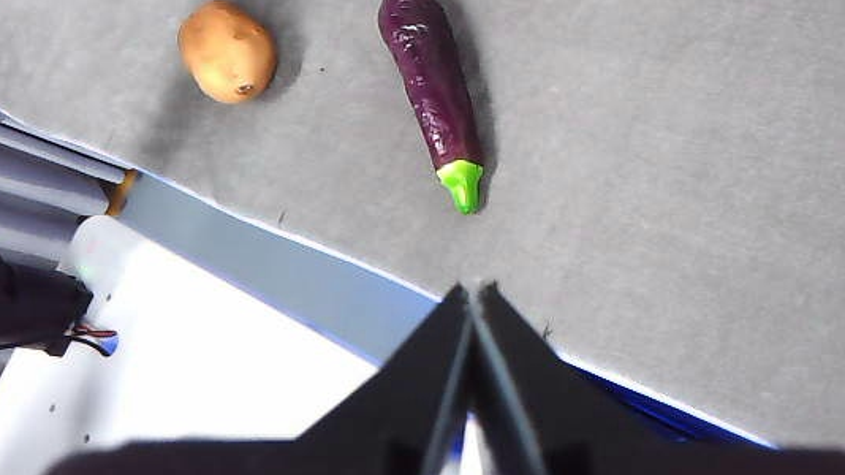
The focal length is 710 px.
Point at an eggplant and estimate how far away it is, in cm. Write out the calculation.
Position in the image: (432, 89)
Opposite edges: (411, 108), (466, 87)
Size in pixels = sqrt((466 - 411)^2 + (108 - 87)^2) = 59 px
True size: about 3.8 cm
Depth = focal length * true size / size in pixels = 710 * 3.8 / 59 = 45.7 cm
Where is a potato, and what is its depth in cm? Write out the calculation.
Position in the image: (228, 53)
Opposite edges: (198, 8), (258, 95)
Size in pixels = sqrt((258 - 198)^2 + (95 - 8)^2) = 106 px
True size: about 8.2 cm
Depth = focal length * true size / size in pixels = 710 * 8.2 / 106 = 54.9 cm
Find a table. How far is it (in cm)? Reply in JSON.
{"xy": [720, 102], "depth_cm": 39.6}
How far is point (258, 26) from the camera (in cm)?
54.0
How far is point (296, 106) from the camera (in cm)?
53.7
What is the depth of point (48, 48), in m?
0.708
